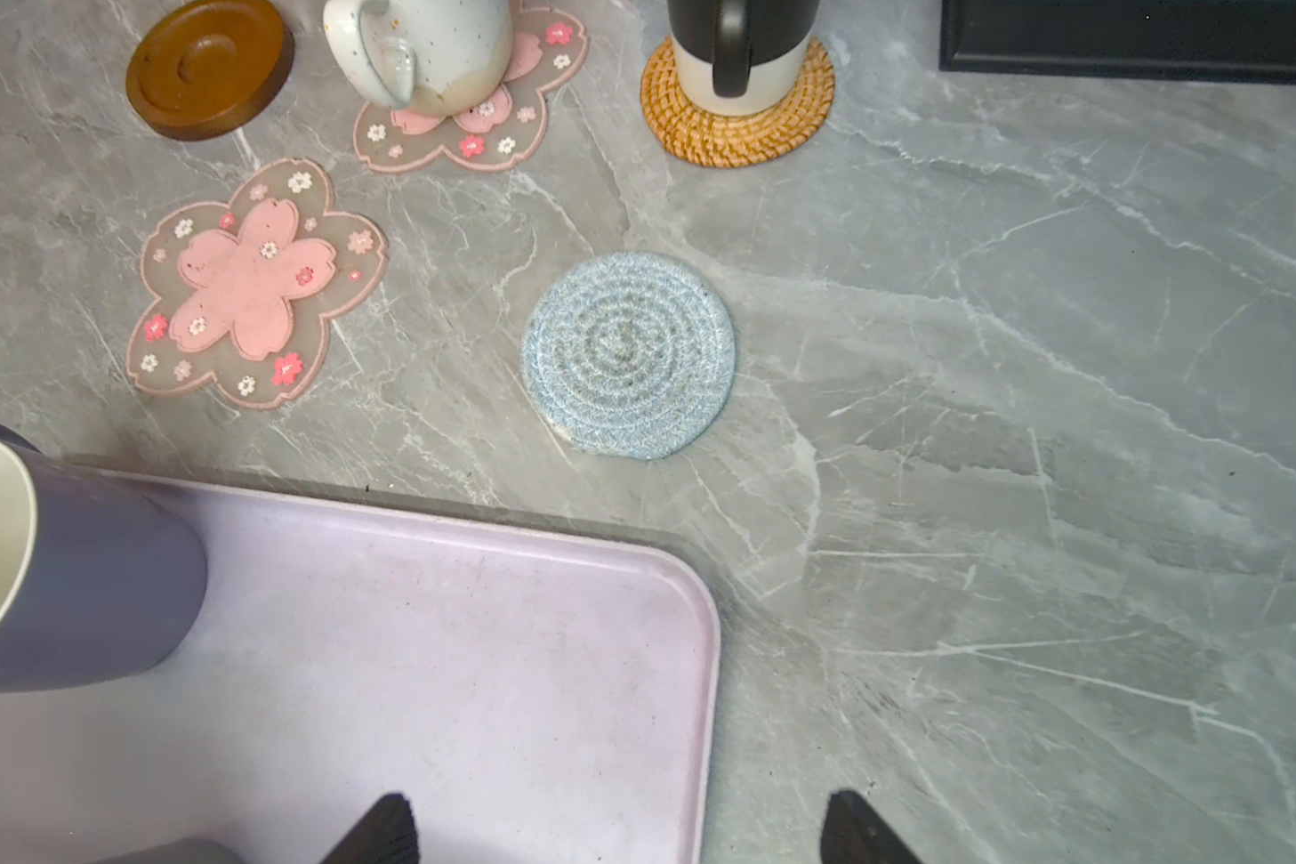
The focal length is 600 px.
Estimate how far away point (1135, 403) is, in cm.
26.4
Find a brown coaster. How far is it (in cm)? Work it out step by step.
Position in the image: (207, 68)
Opposite edges: (138, 114), (281, 19)
Size in pixels = √((281 - 138)² + (114 - 19)²) = 172 px
Real size ≈ 10.7 cm
Depth = focal length × real size / size in pixels = 600 × 10.7 / 172 = 37.3 cm
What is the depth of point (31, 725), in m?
0.279
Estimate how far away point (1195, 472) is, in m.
0.253
